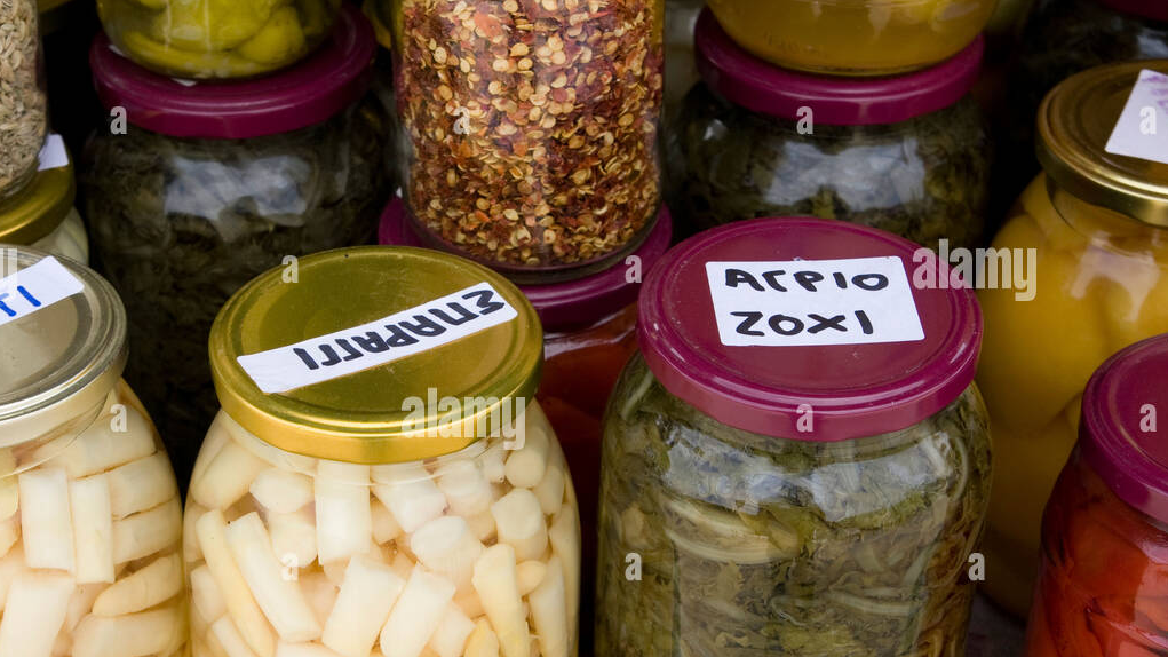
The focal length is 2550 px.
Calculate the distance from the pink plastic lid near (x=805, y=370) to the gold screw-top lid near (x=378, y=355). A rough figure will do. 109 millimeters
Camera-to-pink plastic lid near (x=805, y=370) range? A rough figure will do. 624 millimeters
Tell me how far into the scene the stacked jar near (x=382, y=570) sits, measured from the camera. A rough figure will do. 640 millimeters
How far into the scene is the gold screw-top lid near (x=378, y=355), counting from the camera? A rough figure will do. 649 millimeters
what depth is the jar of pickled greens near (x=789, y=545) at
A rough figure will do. 629 millimeters
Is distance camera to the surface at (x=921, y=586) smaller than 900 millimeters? yes
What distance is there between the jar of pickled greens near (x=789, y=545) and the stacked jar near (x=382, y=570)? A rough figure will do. 102 millimeters
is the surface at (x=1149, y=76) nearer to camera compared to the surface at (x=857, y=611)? no
